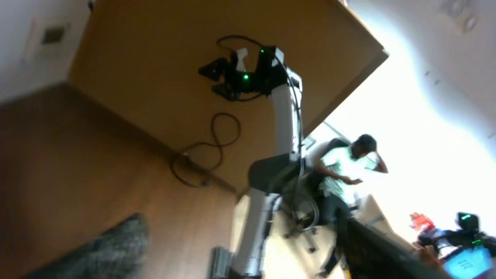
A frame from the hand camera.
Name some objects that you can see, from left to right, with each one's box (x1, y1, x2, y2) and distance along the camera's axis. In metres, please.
white wall outlet: [24, 19, 71, 63], 0.703 m
red object: [411, 212, 436, 230], 3.384 m

